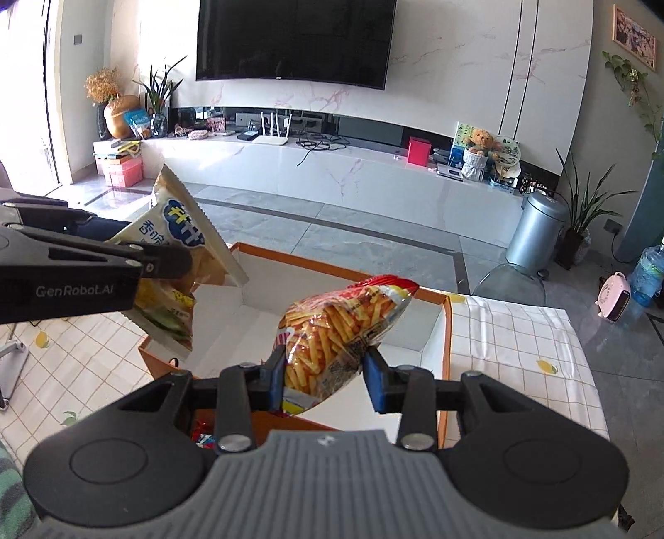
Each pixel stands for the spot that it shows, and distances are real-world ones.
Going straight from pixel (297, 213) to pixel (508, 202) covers 3.8 feet.
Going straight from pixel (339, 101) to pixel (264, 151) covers 1.7 feet.
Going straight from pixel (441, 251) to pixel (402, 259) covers 0.8 feet.
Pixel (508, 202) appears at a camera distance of 4.8 feet.
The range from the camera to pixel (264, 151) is 5.4 feet.
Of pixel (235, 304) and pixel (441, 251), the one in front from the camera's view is pixel (235, 304).
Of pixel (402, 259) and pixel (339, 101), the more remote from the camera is pixel (339, 101).
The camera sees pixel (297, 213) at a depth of 5.3 feet.
